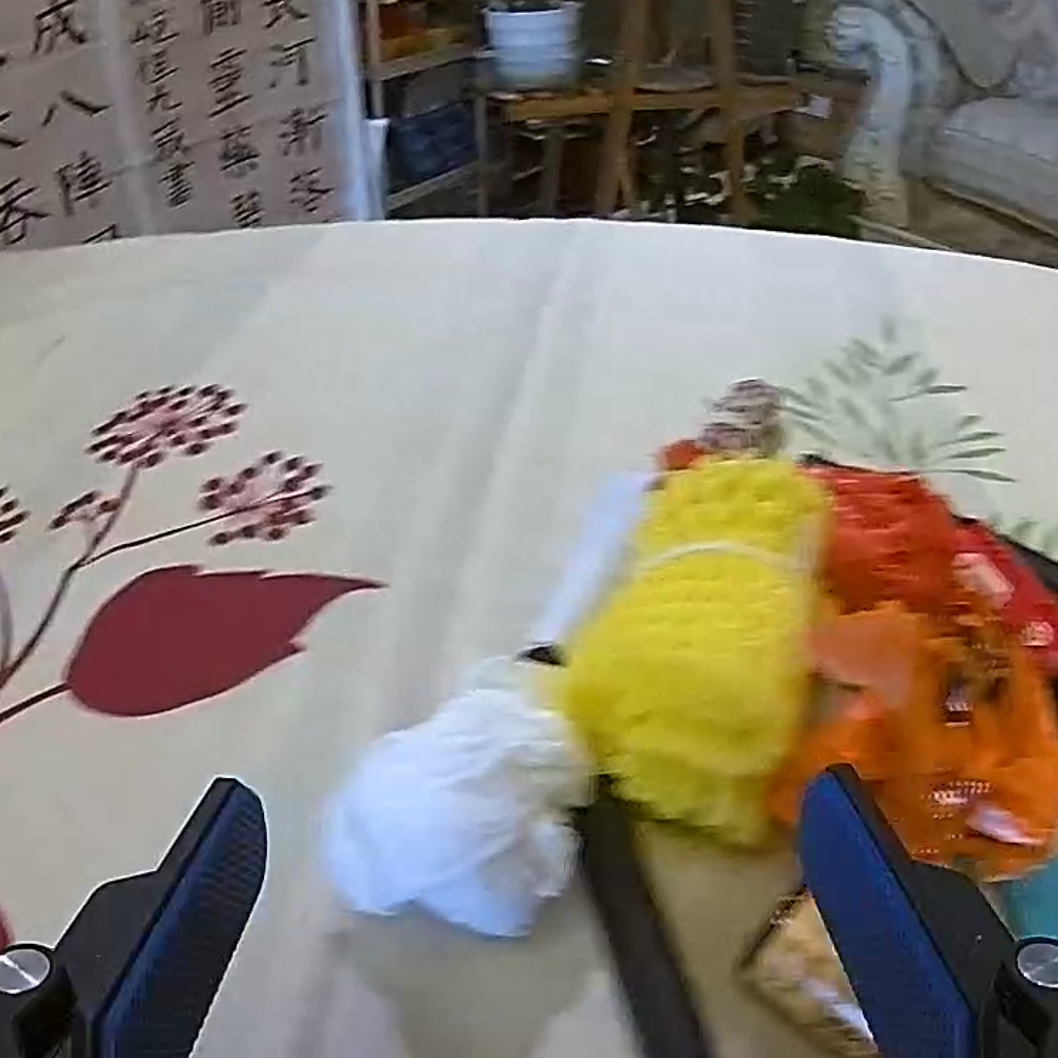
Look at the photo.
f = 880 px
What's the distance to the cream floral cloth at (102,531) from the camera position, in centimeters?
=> Somewhere near 24.8cm.
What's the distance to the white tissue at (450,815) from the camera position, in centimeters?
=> Somewhere near 14.3cm.
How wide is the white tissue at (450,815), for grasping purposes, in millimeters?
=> Looks like 40mm.
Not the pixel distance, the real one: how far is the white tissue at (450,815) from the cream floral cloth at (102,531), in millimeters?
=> approx 167mm
